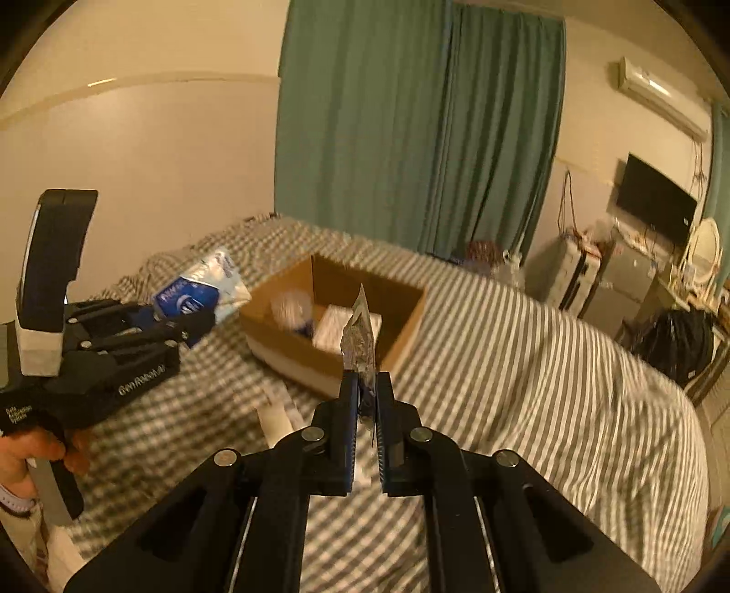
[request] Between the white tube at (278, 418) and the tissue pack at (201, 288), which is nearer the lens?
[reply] The tissue pack
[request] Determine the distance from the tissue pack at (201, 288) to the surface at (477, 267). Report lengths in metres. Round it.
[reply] ~1.94 meters
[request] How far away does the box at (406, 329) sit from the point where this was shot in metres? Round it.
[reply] ~0.37 meters
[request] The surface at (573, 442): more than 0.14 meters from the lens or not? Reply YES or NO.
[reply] YES
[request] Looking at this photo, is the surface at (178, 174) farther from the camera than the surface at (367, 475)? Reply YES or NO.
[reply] YES
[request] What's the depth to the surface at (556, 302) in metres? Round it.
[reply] ~1.54 meters
